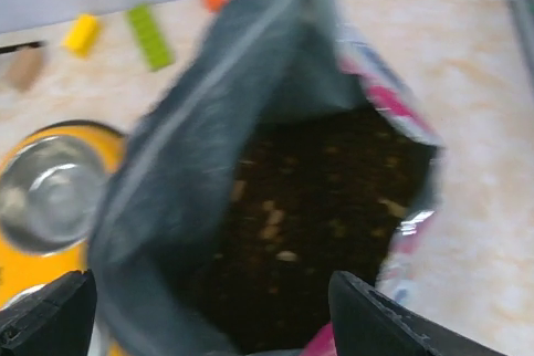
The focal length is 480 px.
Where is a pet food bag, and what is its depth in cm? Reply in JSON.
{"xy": [270, 192], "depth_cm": 43.8}
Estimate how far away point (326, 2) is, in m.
0.247
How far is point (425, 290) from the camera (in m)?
0.480
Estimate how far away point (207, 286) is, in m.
0.428
